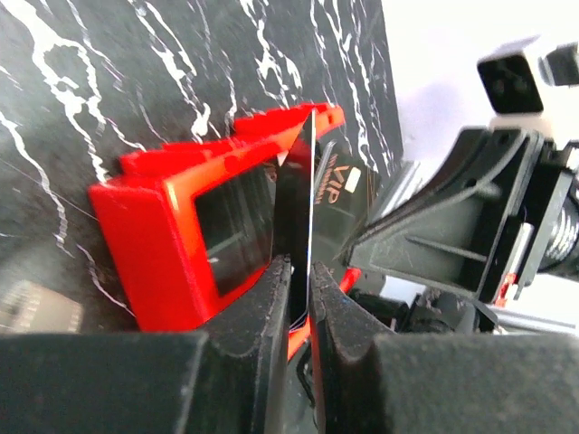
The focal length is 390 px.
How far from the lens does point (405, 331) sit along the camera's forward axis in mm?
370

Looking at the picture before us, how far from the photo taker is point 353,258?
21.1 centimetres

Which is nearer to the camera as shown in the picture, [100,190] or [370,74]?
[100,190]

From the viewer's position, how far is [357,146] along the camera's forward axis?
44.4 centimetres

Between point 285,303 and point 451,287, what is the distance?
146 millimetres

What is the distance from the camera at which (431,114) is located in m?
0.538

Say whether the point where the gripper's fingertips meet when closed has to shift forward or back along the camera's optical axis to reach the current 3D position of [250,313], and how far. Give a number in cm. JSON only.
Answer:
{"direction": "back", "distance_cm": 5.8}

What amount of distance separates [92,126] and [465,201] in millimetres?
203

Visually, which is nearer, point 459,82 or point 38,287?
point 38,287

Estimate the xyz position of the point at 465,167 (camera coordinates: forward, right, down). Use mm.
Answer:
(227, 104, -29)

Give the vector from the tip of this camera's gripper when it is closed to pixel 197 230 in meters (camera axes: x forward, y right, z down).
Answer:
(0.008, -0.040, -0.014)

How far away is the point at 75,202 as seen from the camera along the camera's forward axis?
194 mm

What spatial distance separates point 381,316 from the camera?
0.406 metres

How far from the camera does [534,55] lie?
0.703 feet

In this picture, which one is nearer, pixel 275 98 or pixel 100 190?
pixel 100 190

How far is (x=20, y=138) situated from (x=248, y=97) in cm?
15.4

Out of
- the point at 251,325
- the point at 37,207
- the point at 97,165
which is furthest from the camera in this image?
the point at 97,165

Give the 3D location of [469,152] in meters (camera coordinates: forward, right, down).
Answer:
(0.233, 0.109, -0.039)

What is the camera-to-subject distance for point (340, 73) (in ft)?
1.304

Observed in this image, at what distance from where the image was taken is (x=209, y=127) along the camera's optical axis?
0.855 feet

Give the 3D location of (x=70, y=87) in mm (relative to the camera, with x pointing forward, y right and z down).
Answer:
(187, -103, -61)

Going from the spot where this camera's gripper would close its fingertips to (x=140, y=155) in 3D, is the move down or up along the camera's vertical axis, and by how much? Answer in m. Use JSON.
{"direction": "up", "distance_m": 0.050}

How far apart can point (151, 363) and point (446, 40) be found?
0.537 metres

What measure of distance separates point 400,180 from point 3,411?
57.6 cm

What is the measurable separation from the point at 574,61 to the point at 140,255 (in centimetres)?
25.1

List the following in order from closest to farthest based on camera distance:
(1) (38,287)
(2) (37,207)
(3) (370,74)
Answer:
(1) (38,287) → (2) (37,207) → (3) (370,74)

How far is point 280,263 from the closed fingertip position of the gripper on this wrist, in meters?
0.016
